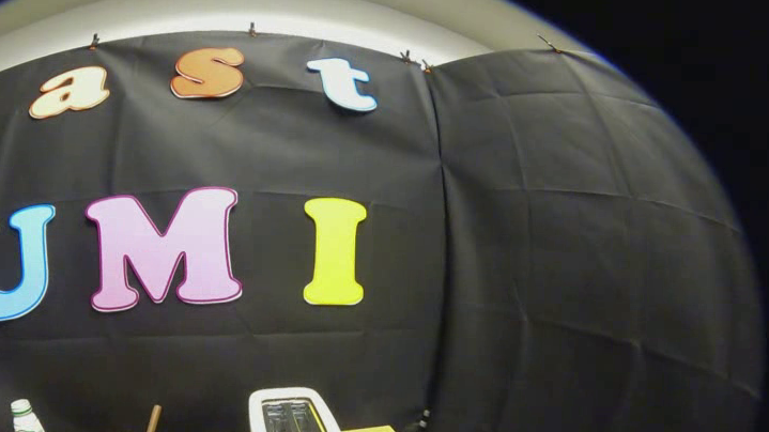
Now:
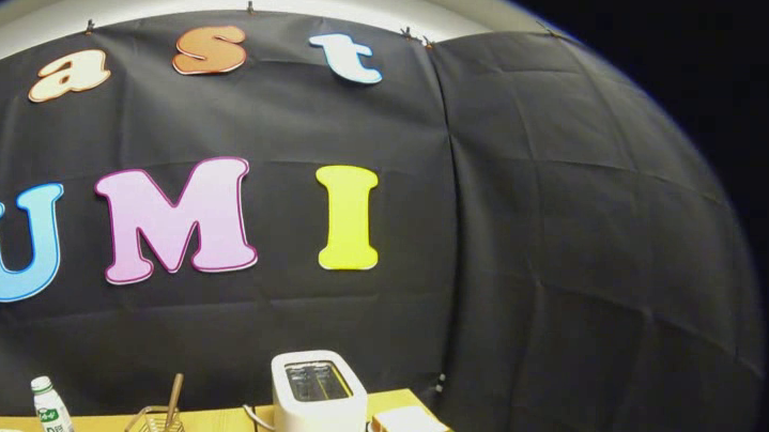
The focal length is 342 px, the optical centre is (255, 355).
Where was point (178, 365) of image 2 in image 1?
[157, 395]
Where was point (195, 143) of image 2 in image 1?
[186, 171]
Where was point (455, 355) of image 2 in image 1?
[439, 391]
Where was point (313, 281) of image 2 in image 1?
[297, 316]
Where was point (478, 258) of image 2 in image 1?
[464, 292]
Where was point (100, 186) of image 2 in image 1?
[90, 211]
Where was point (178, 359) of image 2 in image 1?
[157, 389]
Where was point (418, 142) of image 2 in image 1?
[409, 173]
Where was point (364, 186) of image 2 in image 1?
[352, 220]
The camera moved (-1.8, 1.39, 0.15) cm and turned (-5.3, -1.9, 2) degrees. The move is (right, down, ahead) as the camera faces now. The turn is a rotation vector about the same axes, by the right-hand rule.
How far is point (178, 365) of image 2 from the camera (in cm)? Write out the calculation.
Same point in image 1: (157, 395)
Lens distortion: small
Without the rotation = (157, 395) rotated by (5.3, 1.9, -2) degrees = (171, 366)
Shift in x = 171 − 178 = -7 px, too small to triangulate
Depth by eye ≈ 86.3 cm
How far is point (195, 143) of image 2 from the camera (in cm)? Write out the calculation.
Same point in image 1: (186, 171)
Lens distortion: too large to triangulate
Depth by eye ≈ 66.8 cm
